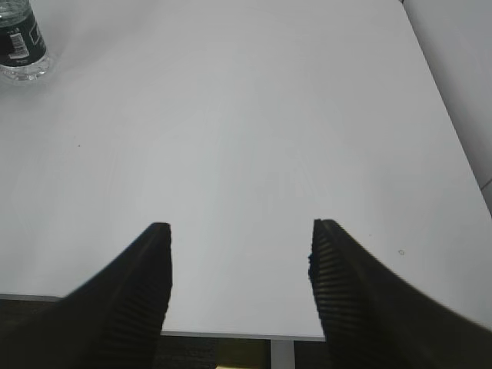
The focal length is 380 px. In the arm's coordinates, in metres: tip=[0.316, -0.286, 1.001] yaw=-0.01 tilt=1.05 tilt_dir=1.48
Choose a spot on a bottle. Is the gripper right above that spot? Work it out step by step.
Bottle: at (21, 43)
Where the gripper would land: (199, 367)
Error right in the picture ≈ -0.204 m
Error up in the picture ≈ 0.293 m
Picture right, in the arm's axes = (cos(yaw), sin(yaw)) = (cos(-0.01), sin(-0.01)) = (1.000, -0.010)
Picture up, in the arm's axes = (-sin(yaw), cos(yaw)) = (0.010, 1.000)
Move = error right * picture right + error up * picture up = -0.204 * (1.000, -0.010) + 0.293 * (0.010, 1.000) = (-0.201, 0.295) m
Target = tip + move = (0.316, -0.286) + (-0.201, 0.295) = (0.115, 0.009) m
Distance to move = sqrt((-0.201)^2 + 0.295^2) = 0.357 m
Lined up (within 0.02 m)? 0.357 >= 0.02, so no
